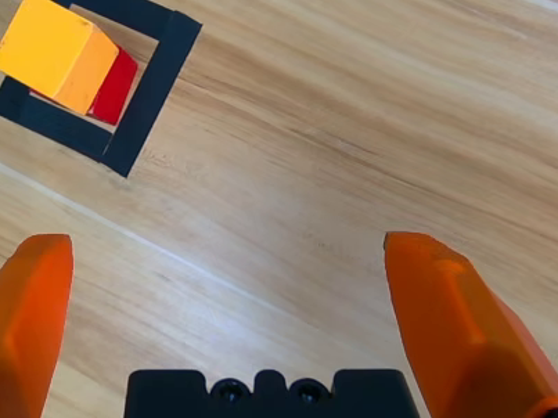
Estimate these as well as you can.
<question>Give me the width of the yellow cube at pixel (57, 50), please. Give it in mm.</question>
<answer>51 mm</answer>
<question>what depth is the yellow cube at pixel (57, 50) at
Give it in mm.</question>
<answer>252 mm</answer>
